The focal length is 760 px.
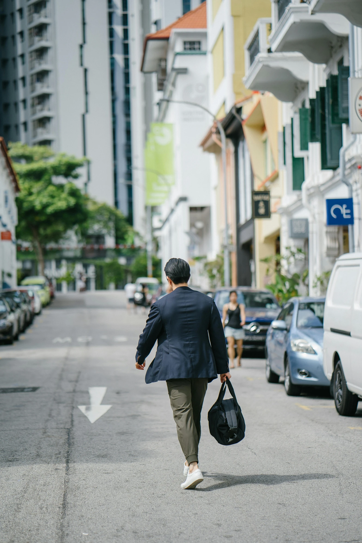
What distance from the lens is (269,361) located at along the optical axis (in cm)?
1349

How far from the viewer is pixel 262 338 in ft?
59.7

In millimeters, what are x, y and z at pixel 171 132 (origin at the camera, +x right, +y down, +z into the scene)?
(-675, -9630, 53188)

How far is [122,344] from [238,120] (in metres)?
16.1

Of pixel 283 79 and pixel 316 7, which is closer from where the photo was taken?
pixel 316 7

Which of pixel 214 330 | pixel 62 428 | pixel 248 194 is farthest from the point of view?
pixel 248 194

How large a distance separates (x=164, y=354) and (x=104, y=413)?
4253 mm

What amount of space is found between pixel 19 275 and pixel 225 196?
129 ft

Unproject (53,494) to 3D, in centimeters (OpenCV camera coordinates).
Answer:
(-97, 168, 578)

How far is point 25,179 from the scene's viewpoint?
57.8 meters

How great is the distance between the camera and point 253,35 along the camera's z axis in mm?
24547

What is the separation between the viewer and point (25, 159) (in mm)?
60844

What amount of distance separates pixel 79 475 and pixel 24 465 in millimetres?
709

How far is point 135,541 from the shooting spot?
4.63 metres

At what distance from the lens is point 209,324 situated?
6059 mm

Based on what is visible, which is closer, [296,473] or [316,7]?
[296,473]

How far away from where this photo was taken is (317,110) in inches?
764

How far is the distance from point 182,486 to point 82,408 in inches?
183

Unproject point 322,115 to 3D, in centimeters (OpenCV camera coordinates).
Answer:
(354, -390, 1917)

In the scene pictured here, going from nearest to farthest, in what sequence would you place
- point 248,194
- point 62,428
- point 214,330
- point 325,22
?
point 214,330, point 62,428, point 325,22, point 248,194

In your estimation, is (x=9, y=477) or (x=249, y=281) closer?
(x=9, y=477)

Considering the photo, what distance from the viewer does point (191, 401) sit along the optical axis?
606cm

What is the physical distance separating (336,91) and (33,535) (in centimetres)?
1446
